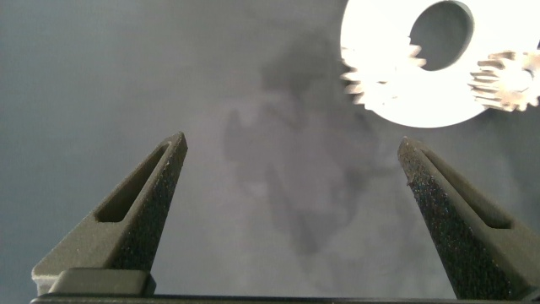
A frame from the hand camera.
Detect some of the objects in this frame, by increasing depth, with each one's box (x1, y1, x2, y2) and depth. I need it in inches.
beige gear: [469, 50, 540, 111]; 7.5 in
beige gear: [341, 37, 425, 109]; 8.0 in
white ring plate: [341, 0, 540, 128]; 8.3 in

